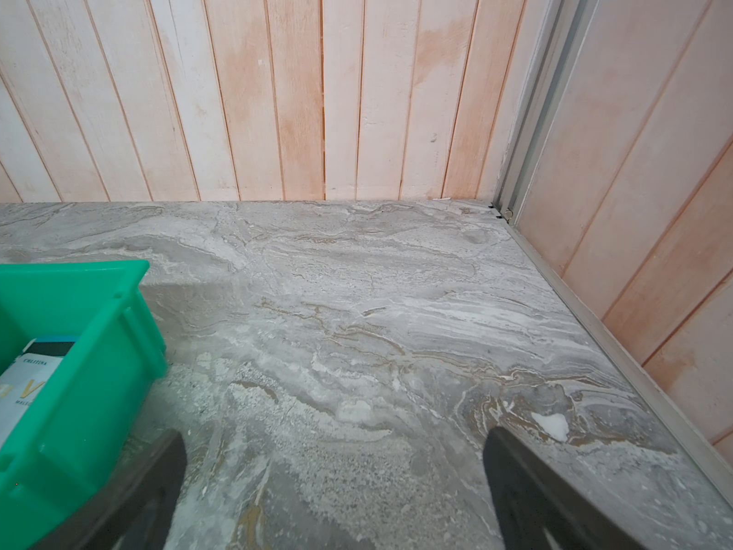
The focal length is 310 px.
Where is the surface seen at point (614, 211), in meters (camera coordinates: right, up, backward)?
(0.246, 0.059, -0.335)

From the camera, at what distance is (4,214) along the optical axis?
15.49 inches

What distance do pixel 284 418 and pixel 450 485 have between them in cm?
11.0

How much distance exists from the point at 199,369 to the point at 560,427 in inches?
10.34

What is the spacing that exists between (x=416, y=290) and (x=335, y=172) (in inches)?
9.10

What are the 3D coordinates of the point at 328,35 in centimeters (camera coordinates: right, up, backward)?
(-4.7, 27.0, -36.6)

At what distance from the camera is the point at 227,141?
1.378ft

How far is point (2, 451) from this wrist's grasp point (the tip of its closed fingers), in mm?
137

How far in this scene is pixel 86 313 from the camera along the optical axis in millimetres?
208

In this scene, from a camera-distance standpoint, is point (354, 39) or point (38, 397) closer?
point (38, 397)

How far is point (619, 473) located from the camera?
0.203m

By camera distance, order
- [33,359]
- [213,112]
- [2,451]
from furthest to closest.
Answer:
[213,112] > [33,359] > [2,451]

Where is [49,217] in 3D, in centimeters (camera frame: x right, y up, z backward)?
(-45.5, 7.6, -39.3)

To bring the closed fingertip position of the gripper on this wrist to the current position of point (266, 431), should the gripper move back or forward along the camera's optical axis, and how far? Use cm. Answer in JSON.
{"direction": "forward", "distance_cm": 10.6}

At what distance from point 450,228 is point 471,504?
11.56 inches

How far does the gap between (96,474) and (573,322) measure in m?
0.371

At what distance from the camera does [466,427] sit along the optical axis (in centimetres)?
21.6

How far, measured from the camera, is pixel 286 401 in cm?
21.8

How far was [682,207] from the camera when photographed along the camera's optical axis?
0.274 meters

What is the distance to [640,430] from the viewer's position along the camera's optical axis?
0.743 feet

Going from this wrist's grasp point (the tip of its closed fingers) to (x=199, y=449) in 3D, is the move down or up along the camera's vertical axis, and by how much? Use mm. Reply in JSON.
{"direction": "down", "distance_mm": 55}

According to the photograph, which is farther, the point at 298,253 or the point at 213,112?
the point at 213,112

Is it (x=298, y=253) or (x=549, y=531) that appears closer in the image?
(x=549, y=531)

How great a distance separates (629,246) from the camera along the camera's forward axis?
0.321 m

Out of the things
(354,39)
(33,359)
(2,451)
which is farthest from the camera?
(354,39)

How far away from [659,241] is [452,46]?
0.291 metres

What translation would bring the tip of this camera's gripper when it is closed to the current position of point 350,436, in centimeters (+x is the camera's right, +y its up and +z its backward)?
(-0.3, -5.0, -10.9)
